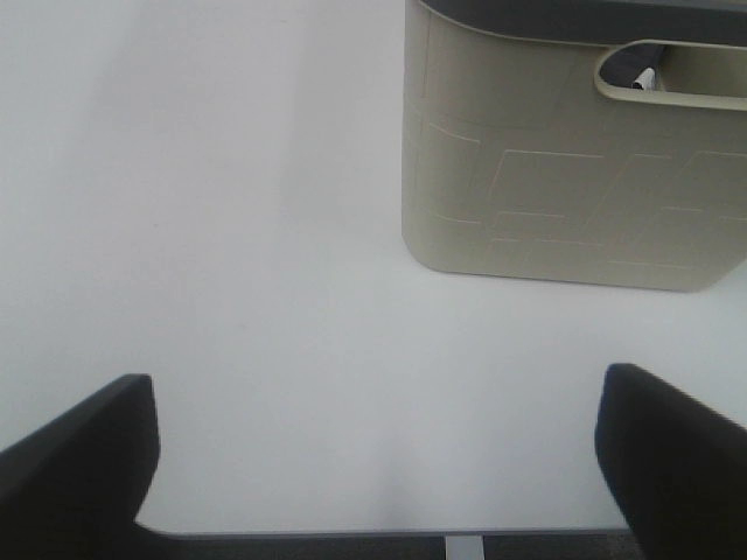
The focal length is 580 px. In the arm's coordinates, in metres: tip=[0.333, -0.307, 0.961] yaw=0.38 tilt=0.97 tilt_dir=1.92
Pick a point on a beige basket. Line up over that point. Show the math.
Beige basket: at (572, 163)
Where the gripper would land: below the image
Error right in the image ≈ 0.099 m
Error up in the image ≈ 0.148 m
Image right, in the arm's axes = (cos(yaw), sin(yaw)) = (cos(0.38), sin(0.38)) = (0.929, 0.371)
Image up, in the arm's axes = (-sin(yaw), cos(yaw)) = (-0.371, 0.929)
Move = error right × image right + error up × image up = 0.099 × (0.929, 0.371) + 0.148 × (-0.371, 0.929) = (0.037, 0.174) m
New position = tip + move = (0.333, -0.307) + (0.037, 0.174) = (0.370, -0.133) m
Distance to move = √(0.037² + 0.174²) = 0.178 m
Lined up already (within 0.02 m)? 0.178 ≥ 0.02, so no
